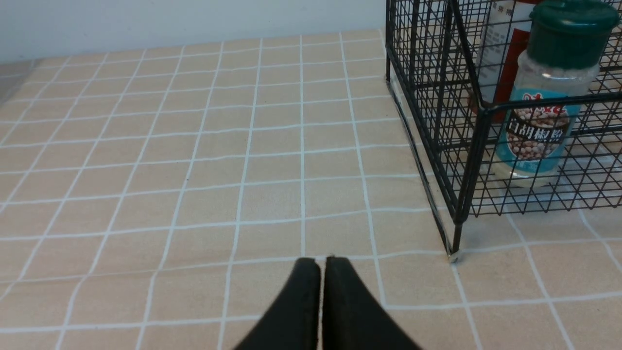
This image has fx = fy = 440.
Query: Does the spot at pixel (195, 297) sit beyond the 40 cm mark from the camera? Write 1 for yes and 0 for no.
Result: 0
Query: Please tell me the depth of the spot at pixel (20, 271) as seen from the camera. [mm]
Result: Maybe 302 mm.
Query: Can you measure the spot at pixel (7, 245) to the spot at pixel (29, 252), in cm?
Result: Straight line: 2.2 cm.
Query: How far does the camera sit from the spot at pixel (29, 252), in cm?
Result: Its depth is about 31.4 cm.
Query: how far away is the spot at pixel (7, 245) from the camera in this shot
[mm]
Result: 321 mm.
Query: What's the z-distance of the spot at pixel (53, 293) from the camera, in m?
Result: The camera is 0.285 m from the spot at pixel (53, 293).
